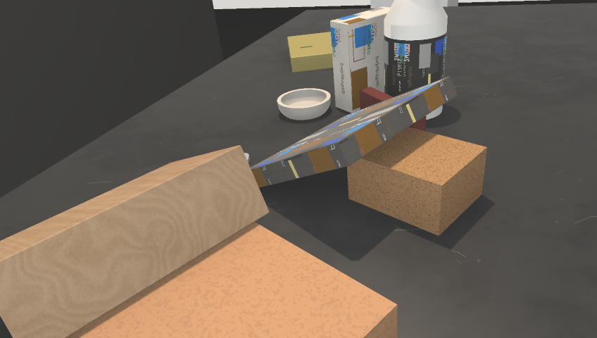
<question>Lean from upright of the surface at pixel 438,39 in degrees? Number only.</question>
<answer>1</answer>
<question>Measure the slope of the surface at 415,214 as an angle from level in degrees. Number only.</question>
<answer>90</answer>
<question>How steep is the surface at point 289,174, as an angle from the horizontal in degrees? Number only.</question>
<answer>90</answer>
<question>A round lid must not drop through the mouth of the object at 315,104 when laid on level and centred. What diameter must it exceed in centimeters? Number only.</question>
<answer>5</answer>
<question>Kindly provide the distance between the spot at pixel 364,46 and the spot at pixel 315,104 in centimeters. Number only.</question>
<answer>7</answer>
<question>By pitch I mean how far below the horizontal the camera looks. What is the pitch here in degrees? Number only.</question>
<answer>29</answer>
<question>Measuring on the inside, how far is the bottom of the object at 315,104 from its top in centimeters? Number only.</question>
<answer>1</answer>
